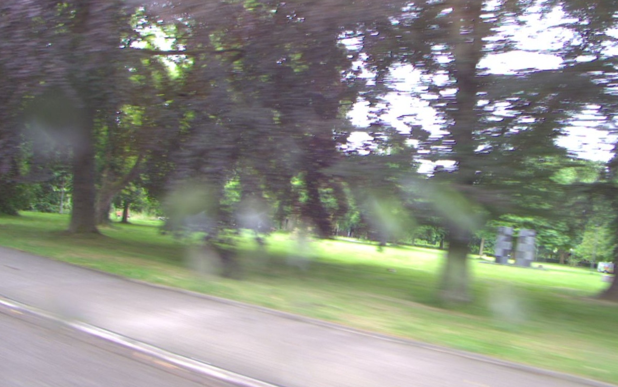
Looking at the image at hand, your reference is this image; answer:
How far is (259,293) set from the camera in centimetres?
1001

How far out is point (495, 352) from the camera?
6896mm

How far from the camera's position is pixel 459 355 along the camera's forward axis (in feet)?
22.6

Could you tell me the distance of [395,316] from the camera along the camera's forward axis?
8.90 meters

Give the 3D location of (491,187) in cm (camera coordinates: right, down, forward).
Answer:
(363, -10, 1030)

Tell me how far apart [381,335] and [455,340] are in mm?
1066

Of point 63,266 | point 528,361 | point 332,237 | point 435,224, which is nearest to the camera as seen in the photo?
point 528,361

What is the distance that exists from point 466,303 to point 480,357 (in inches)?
167

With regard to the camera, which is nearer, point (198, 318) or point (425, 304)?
point (198, 318)

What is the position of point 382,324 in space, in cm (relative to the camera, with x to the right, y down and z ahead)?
(117, 199, 804)

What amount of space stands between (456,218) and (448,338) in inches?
166

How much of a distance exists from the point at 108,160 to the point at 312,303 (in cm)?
2321

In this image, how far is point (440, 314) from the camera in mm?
9706

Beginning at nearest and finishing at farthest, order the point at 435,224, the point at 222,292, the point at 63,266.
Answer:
the point at 222,292
the point at 435,224
the point at 63,266

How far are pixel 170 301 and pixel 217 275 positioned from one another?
3120 mm

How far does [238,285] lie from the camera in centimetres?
1073

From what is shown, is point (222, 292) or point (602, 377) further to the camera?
point (222, 292)

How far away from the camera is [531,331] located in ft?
29.1

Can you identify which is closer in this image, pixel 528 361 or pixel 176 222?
pixel 528 361

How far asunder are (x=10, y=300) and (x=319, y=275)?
853 cm

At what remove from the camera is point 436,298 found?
11050mm

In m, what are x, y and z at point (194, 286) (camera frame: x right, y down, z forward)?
(-2.22, 1.74, 10.06)

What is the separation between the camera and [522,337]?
8.38m
